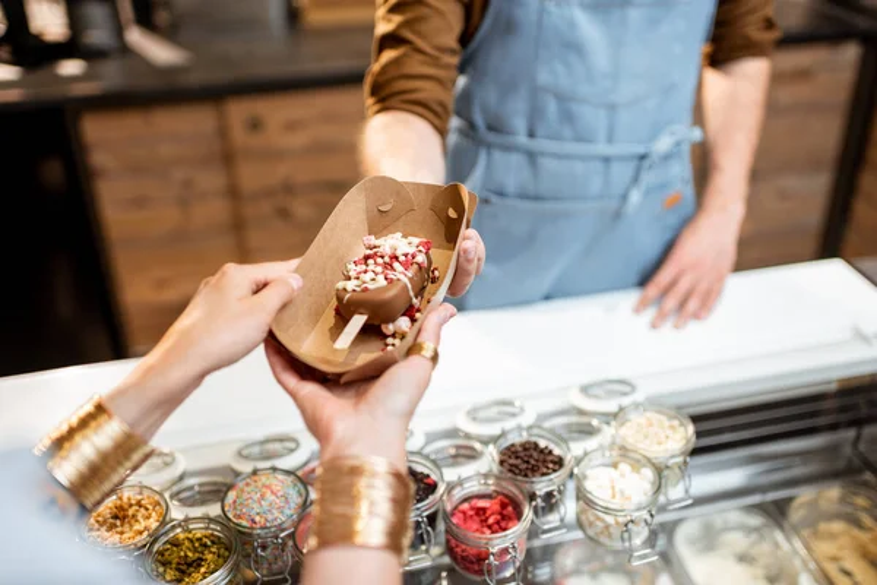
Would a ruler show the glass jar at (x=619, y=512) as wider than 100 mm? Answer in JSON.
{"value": false}
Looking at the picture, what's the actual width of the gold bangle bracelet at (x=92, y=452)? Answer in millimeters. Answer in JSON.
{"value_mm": 67}
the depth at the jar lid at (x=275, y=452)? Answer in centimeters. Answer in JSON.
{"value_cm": 103.2}
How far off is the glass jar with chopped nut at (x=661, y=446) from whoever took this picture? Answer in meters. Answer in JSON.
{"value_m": 1.027}
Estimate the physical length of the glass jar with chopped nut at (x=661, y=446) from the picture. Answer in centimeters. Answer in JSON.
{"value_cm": 9.3}
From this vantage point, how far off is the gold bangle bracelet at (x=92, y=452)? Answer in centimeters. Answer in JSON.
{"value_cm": 84.5}
